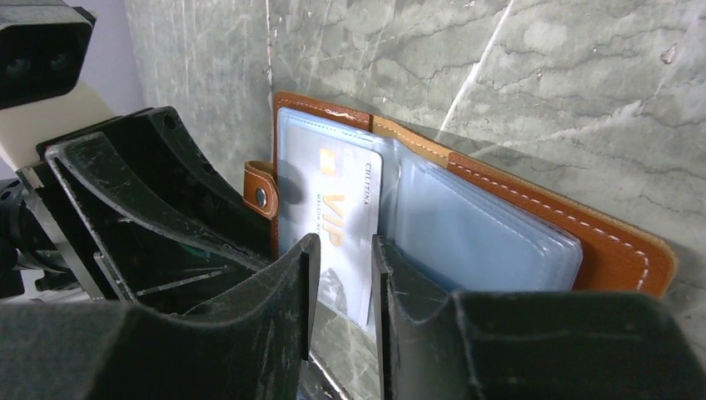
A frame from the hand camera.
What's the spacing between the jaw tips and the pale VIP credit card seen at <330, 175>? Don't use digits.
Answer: Three centimetres.
